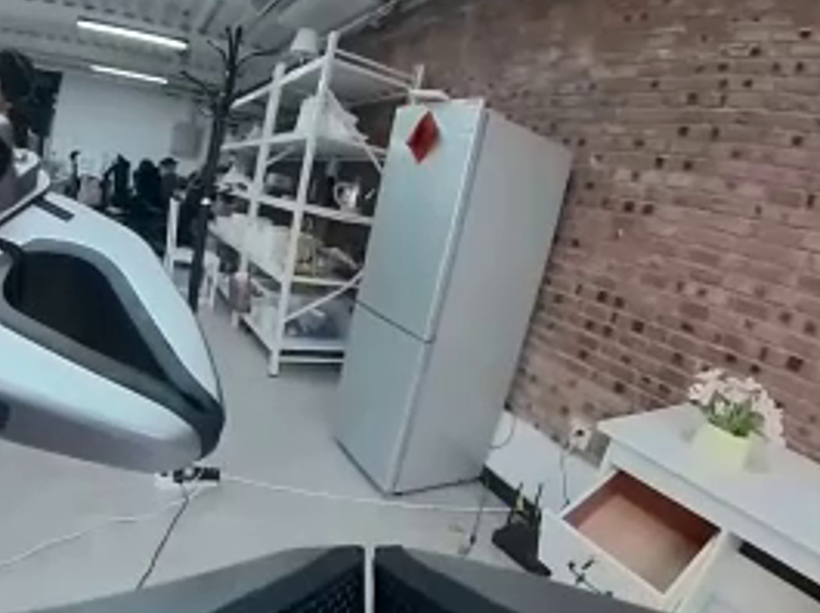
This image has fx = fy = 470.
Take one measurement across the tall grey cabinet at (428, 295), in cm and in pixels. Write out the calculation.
Real size ~ 72.2 cm
Endpoints: (359, 280), (528, 318)
Size in pixels = sqrt((528 - 359)**2 + (318 - 280)**2) = 173 px
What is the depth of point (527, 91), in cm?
207.2
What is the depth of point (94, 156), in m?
5.103
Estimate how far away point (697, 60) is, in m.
1.370
